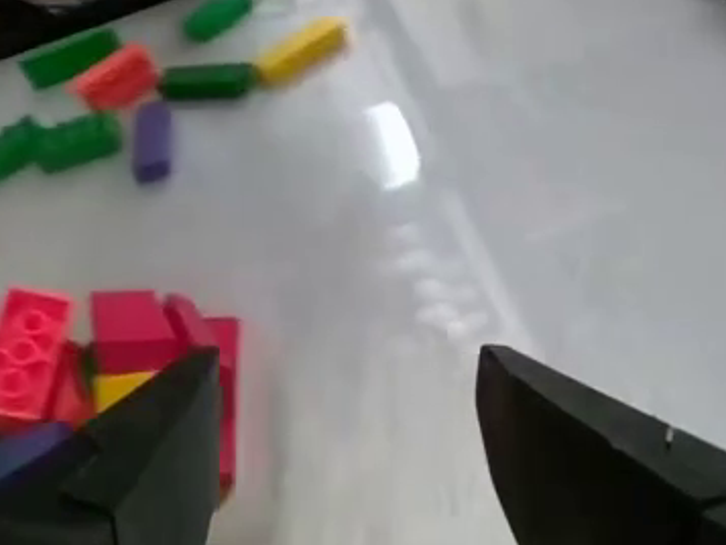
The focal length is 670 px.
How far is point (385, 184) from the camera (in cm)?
40.0
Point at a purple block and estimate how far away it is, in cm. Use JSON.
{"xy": [151, 151], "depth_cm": 46.3}
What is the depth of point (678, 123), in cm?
36.5
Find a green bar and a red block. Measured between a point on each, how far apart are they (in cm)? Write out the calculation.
Green bar: at (74, 53), depth ≈ 58.9 cm
Red block: at (114, 82), depth ≈ 53.0 cm
Difference in the image plane ≈ 6.6 cm
Depth difference = 58.9 − 53.0 = 5.9 cm
Distance = √(difference in the image plane² + depth difference²) = √(6.6² + 5.9²) = 8.9 cm
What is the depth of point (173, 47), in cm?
58.5
